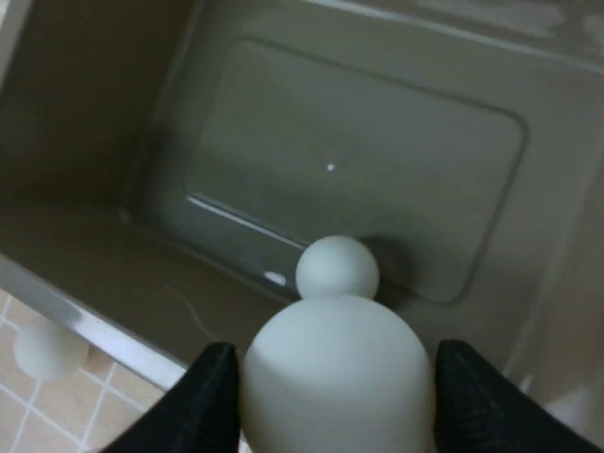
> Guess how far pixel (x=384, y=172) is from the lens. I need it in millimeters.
approximately 291 millimeters
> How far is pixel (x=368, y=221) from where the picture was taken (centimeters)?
approximately 29 centimeters
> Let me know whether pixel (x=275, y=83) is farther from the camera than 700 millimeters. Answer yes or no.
no
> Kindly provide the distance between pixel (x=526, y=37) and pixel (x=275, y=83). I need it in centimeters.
approximately 13 centimeters
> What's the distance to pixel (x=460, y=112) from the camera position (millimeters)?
approximately 279 millimeters
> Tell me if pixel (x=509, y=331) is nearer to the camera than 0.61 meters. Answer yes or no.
yes
